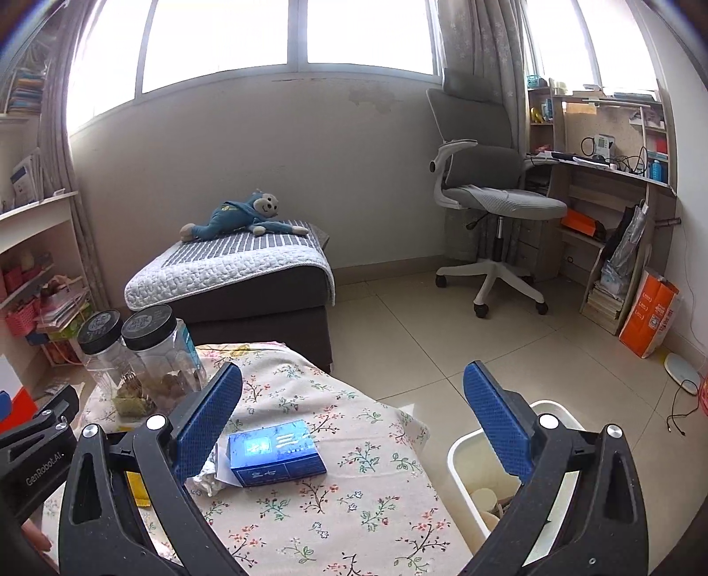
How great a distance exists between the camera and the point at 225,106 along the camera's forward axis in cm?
87.9

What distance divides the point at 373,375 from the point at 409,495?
549mm

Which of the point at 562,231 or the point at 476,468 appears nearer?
the point at 476,468

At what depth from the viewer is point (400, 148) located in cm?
118.0

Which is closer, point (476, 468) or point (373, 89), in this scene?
point (476, 468)

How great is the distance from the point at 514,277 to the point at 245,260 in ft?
3.58

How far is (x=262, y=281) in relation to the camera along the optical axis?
1.952 ft

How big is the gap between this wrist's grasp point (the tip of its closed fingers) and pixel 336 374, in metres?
0.71

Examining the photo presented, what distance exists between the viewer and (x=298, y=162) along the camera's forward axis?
3.564ft

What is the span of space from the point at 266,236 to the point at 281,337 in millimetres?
301

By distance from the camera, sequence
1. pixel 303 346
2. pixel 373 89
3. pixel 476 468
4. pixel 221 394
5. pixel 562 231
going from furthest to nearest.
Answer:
pixel 562 231 > pixel 373 89 > pixel 303 346 > pixel 476 468 > pixel 221 394

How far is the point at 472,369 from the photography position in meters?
0.10

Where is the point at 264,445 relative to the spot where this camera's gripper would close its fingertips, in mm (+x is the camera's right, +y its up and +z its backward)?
(-105, -144, -138)

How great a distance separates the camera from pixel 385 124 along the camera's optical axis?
3.650 ft

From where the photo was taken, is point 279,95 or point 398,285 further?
point 398,285

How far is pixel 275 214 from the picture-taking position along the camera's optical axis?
902mm

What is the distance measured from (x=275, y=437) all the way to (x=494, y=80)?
172.9 cm

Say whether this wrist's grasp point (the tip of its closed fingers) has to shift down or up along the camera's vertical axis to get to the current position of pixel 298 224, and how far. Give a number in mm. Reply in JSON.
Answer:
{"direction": "up", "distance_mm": 265}

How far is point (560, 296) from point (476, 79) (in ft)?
4.00

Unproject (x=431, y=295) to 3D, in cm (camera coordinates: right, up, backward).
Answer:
(35.3, -2.8, -121.8)

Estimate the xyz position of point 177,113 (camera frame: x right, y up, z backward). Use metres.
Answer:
(-0.773, 0.768, -0.814)

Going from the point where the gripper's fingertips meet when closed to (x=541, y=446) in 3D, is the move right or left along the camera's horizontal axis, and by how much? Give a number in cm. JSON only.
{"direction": "right", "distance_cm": 5.2}

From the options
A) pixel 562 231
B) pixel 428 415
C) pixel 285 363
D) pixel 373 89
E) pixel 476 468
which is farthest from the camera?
pixel 562 231

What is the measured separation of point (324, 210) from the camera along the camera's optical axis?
1.21 metres

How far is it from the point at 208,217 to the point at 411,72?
1.21 m

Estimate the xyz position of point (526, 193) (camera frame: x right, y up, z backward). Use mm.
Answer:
(770, 429, -990)

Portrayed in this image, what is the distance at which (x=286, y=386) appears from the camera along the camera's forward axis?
406mm
